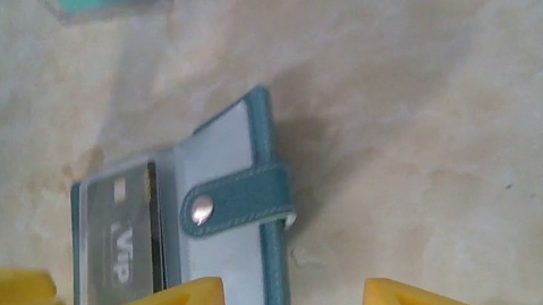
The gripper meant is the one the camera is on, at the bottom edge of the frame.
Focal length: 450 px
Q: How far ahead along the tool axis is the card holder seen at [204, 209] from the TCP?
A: 6.5 centimetres along the approach axis.
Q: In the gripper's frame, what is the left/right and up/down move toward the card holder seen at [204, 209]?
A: Go 3.2 centimetres left and 2.3 centimetres down.
